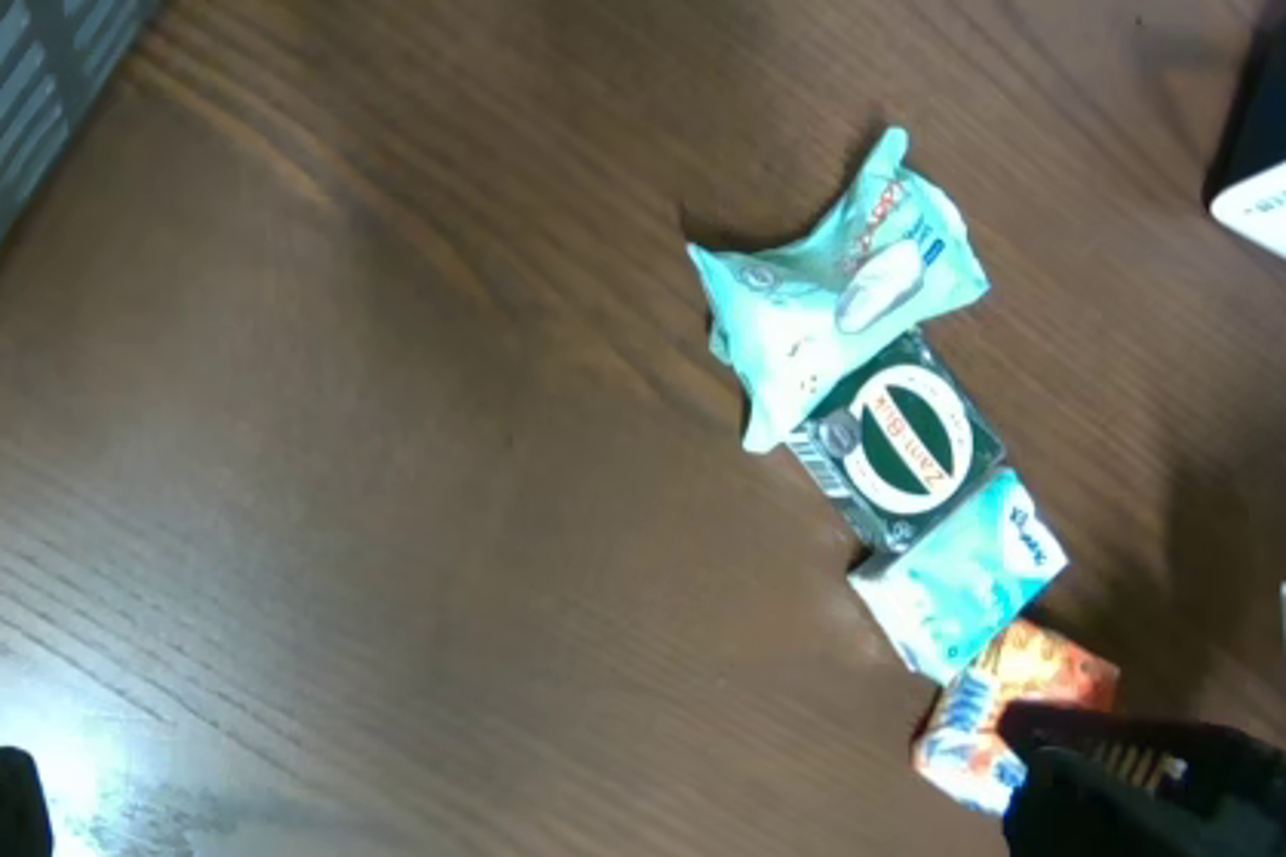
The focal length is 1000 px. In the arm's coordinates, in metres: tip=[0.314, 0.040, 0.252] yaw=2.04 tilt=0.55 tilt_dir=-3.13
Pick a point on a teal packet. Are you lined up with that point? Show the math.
Teal packet: pixel (814, 299)
Going straight down, the gripper lands at: (318, 575)
Gap right in the image: about 0.167 m
Gap up in the image: about 0.099 m
Image right, in the arm's axes = (cos(yaw), sin(yaw)) = (cos(2.04), sin(2.04)) = (-0.452, 0.892)
Image up, in the arm's axes = (-sin(yaw), cos(yaw)) = (-0.892, -0.452)
Move = gap right * image right + gap up * image up = 0.167 * (-0.452, 0.892) + 0.099 * (-0.892, -0.452) = (-0.164, 0.104) m
Goal = tip + move = (0.314, 0.040) + (-0.164, 0.104) = (0.150, 0.144) m
Length of the move = sqrt((-0.164)^2 + 0.104^2) = 0.194 m
Lined up (within 0.02 m)? 0.194 >= 0.02, so no
